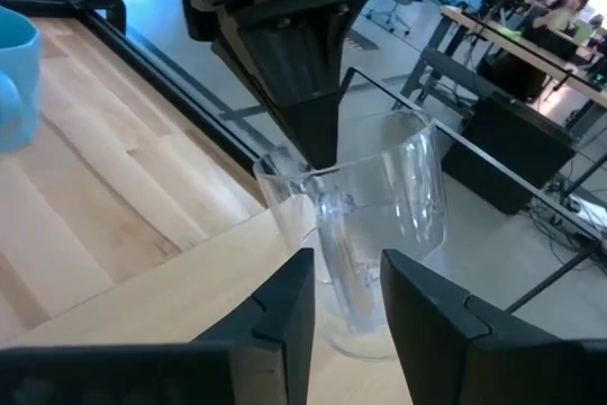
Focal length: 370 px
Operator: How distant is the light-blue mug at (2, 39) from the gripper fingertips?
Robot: The light-blue mug at (2, 39) is 388 mm away.
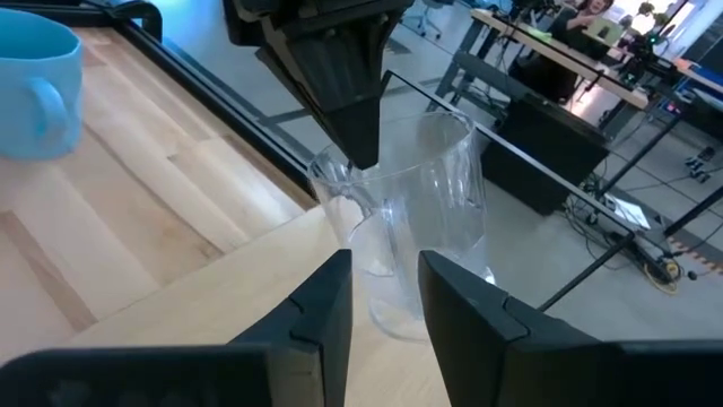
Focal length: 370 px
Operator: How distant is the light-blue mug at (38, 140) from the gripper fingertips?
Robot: The light-blue mug at (38, 140) is 350 mm away.
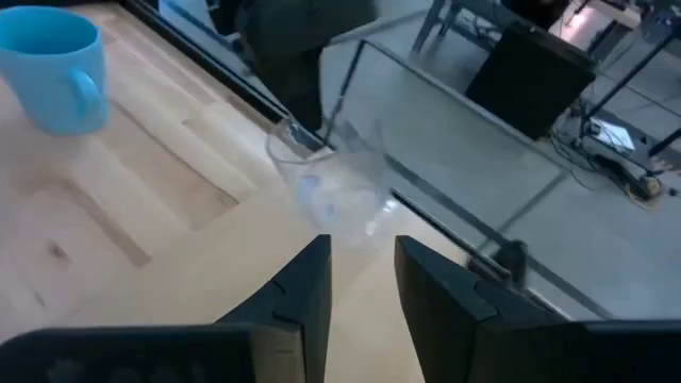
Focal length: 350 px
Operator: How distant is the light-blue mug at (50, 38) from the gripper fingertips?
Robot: The light-blue mug at (50, 38) is 430 mm away.
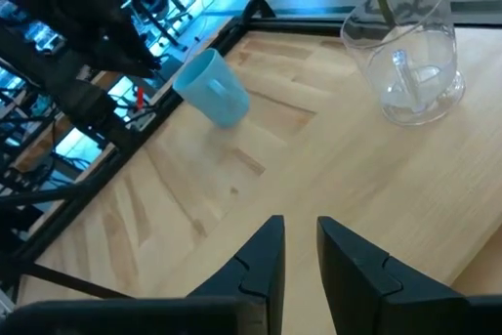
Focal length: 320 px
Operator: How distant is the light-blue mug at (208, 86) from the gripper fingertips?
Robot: The light-blue mug at (208, 86) is 394 mm away.
